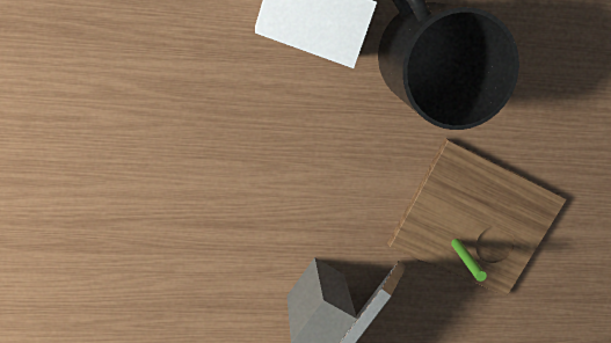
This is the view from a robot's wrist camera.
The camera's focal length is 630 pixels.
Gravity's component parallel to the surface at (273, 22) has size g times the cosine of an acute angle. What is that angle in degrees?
90°

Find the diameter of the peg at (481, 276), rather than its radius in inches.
0.3 inches

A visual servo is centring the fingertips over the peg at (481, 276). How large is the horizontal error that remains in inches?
6.8 inches

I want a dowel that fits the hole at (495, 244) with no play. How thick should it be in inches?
1.4 inches

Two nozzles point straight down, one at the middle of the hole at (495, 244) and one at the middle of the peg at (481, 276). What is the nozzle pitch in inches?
1.4 inches

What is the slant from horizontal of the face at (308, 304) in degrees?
90°

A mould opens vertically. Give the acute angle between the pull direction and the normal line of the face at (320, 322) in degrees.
0°

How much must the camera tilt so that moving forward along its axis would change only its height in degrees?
17°

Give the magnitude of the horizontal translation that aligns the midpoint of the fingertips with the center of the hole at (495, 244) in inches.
8.0 inches

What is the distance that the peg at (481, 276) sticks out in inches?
2.6 inches

